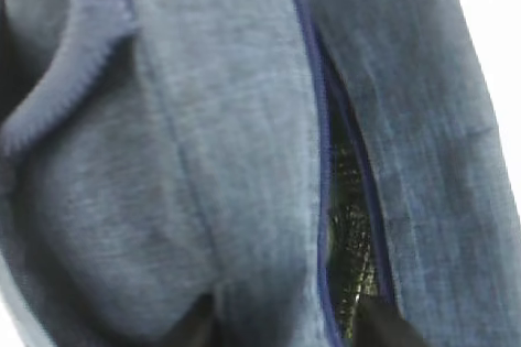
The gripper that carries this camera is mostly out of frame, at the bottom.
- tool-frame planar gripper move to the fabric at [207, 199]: Left by 0.016 m, up by 0.038 m
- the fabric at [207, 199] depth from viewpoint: 0.096 m
